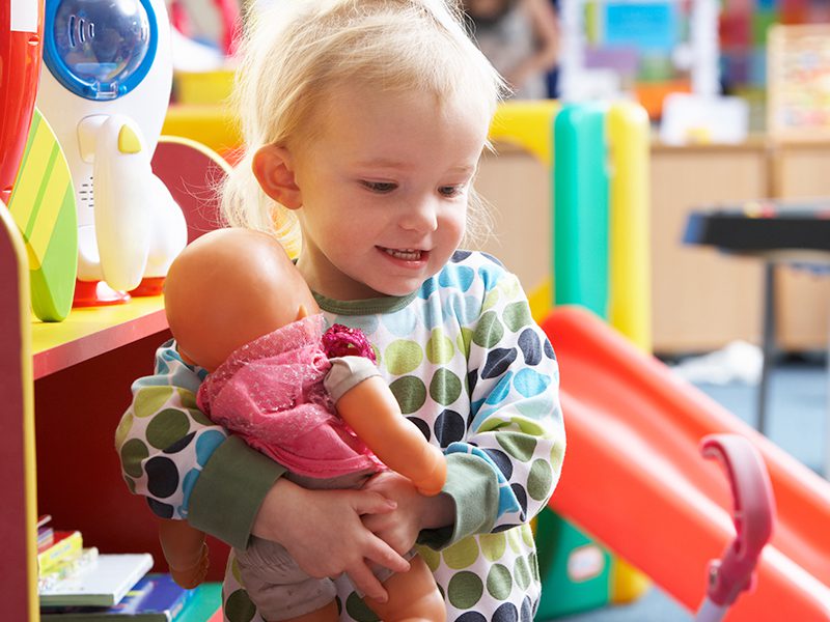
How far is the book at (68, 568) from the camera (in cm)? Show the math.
Endpoints: (38, 588), (98, 551)
Physical size ≈ 5.6 cm
Size in pixels = √((98 - 38)² + (588 - 551)²) = 70 px
Focal length ≈ 1910 px
Depth = focal length × physical size / size in pixels = 1910 × 5.6 / 70 = 152.8 cm
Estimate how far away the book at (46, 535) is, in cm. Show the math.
Endpoints: (44, 515), (44, 549)
Physical size ≈ 2.8 cm
Size in pixels = 549 - 515 = 34 px
Depth = focal length × physical size / size in pixels = 1910 × 2.8 / 34 = 157.3 cm
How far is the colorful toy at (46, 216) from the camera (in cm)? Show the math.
Endpoints: (33, 113), (66, 317)
Physical size ≈ 13.1 cm
Size in pixels = √((66 - 33)² + (317 - 113)²) = 207 px
Depth = focal length × physical size / size in pixels = 1910 × 13.1 / 207 = 120.9 cm
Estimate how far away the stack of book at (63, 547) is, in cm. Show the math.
Endpoints: (48, 515), (48, 587)
Physical size ≈ 5.7 cm
Size in pixels = 587 - 515 = 72 px
Depth = focal length × physical size / size in pixels = 1910 × 5.7 / 72 = 151.2 cm
